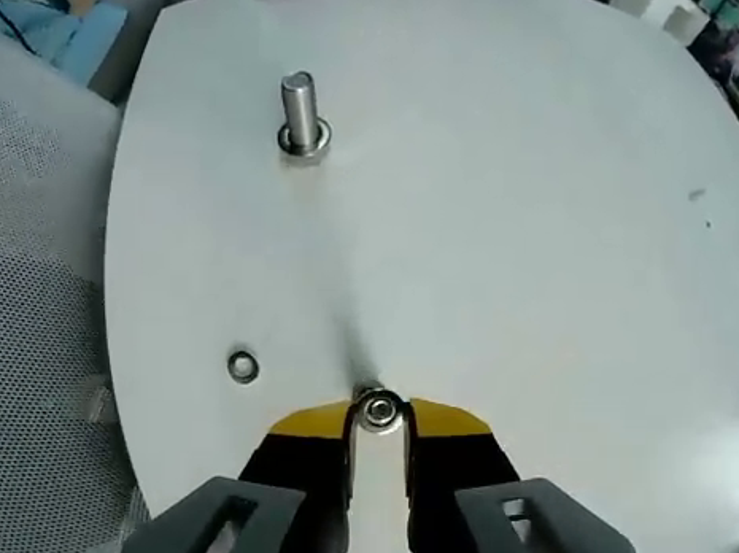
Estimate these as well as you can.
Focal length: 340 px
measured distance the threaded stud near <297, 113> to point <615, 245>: 257 millimeters.
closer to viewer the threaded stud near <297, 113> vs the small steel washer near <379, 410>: The small steel washer.
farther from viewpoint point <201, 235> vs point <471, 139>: Point <471, 139>.
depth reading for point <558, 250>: 215 millimeters.
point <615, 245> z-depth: 221 millimeters.
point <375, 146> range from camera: 227 millimeters.
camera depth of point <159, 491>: 152 millimeters.
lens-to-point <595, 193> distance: 234 millimeters.
